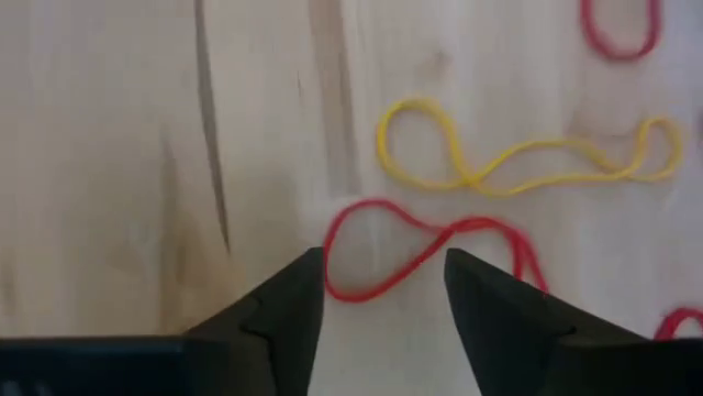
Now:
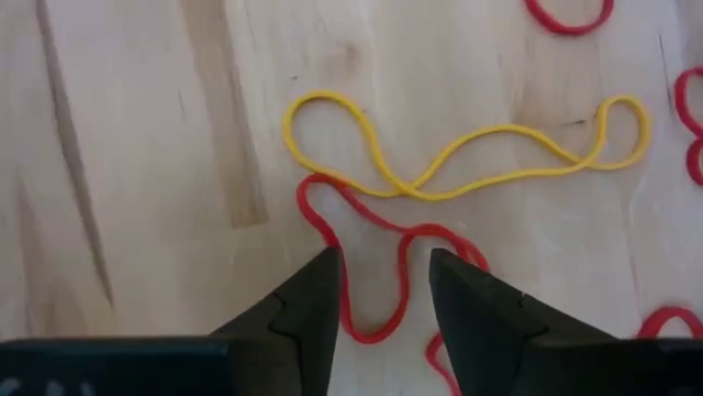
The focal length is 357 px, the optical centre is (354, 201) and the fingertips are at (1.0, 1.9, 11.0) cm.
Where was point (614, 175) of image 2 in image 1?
[648, 185]
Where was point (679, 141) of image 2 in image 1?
out of view
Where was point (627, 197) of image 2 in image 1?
[659, 206]
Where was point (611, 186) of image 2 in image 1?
[645, 195]
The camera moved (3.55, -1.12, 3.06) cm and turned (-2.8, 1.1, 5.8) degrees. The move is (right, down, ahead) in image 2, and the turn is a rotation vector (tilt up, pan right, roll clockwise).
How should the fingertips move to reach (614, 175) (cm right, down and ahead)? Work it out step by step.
In image 1: (648, 185)
Lens distortion: too large to triangulate
Depth ≈ 13.1 cm
Right of the camera ≈ 9.7 cm
Down from the camera ≈ -1.0 cm
Offset = (right, down, depth) - fingertips = (9.7, -1.0, 13.1) - (1.0, 1.9, 11.0) = (8.7, -2.9, 2.1) cm
Between the fingers? no
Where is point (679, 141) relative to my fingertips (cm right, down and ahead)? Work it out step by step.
In image 1: out of view, so can't triangulate
Depth ≈ 13.7 cm
Right of the camera ≈ 12.7 cm
Down from the camera ≈ -2.3 cm
Offset = (right, down, depth) - fingertips = (12.7, -2.3, 13.7) - (1.0, 1.9, 11.0) = (11.7, -4.2, 2.7) cm
Between the fingers? no
